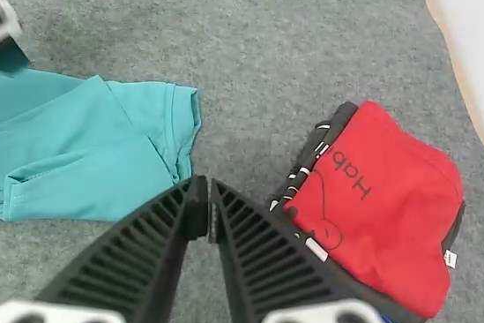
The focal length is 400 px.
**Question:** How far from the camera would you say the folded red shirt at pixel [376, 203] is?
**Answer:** 363 mm.

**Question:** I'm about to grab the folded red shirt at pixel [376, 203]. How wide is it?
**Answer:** 130 mm.

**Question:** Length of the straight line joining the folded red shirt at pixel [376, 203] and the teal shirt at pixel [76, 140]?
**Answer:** 270 mm.

